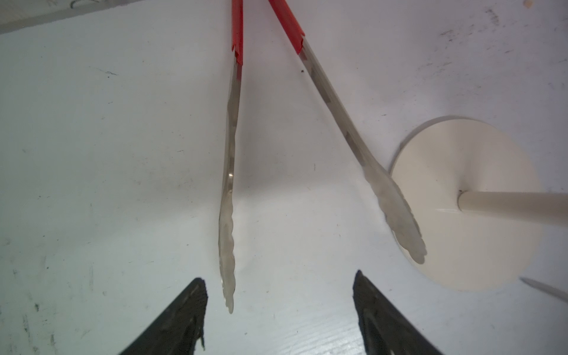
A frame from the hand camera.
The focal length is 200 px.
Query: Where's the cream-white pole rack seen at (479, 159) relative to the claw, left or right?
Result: right
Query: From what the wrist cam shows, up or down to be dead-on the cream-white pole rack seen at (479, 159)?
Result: up
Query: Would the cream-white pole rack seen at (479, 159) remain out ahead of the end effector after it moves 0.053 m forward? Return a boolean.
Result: true
